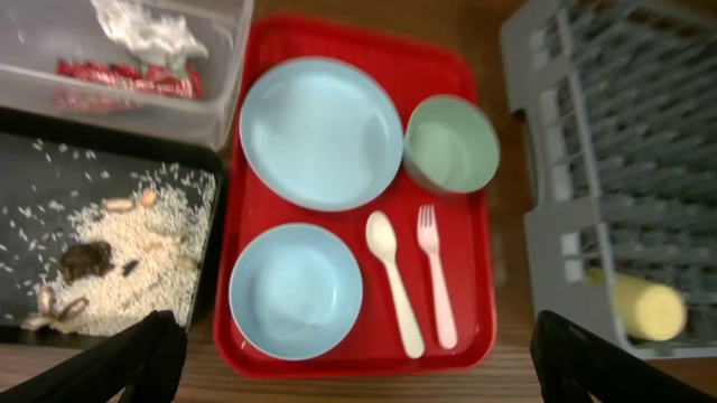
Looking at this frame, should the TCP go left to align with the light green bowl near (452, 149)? Nope.
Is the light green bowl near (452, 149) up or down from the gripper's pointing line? Down.
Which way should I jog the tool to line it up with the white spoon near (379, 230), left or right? Right.
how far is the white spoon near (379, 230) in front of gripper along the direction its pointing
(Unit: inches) 10.8 inches.
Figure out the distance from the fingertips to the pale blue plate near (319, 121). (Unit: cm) 35.7 centimetres.
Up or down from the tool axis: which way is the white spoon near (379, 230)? Down.
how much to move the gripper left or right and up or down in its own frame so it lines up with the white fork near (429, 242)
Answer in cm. Right: 8.1 centimetres, then down: 15.1 centimetres.
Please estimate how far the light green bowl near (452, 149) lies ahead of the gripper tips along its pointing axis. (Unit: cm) 37.7 centimetres.
